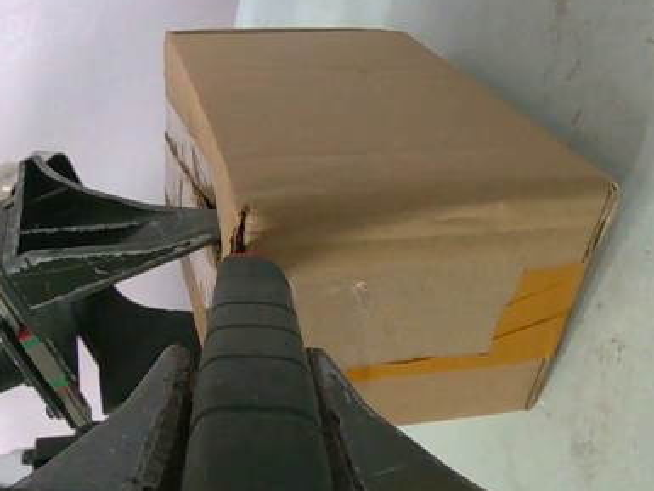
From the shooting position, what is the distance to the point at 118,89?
76.7 centimetres

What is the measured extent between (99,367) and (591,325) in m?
0.203

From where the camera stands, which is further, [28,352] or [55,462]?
[28,352]

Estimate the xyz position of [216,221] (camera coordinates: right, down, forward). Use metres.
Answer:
(-0.041, -0.009, 0.268)

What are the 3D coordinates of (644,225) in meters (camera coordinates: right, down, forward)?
(0.100, -0.006, 0.244)

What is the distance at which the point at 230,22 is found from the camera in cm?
80.7

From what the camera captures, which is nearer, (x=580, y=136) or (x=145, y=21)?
(x=580, y=136)

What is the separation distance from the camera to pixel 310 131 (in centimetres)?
24.0

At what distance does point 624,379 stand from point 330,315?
0.098 metres

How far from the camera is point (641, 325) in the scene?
24.0 cm

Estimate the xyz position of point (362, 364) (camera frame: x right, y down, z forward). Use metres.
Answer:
(0.011, 0.039, 0.240)

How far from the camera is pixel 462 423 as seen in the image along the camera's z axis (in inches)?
12.42

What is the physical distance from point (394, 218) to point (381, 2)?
27.0 centimetres

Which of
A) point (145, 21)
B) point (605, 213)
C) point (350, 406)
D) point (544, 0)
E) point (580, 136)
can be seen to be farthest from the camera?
point (145, 21)

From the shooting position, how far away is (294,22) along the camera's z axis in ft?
1.901

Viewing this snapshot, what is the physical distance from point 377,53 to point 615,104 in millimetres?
99

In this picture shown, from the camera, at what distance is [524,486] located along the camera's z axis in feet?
0.909

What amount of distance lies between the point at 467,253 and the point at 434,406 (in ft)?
0.223

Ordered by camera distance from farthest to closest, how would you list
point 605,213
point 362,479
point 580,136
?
point 580,136, point 605,213, point 362,479

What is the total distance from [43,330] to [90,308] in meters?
0.071

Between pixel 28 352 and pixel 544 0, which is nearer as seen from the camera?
pixel 28 352

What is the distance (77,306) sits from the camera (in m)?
0.325

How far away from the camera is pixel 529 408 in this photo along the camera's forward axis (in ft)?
0.905
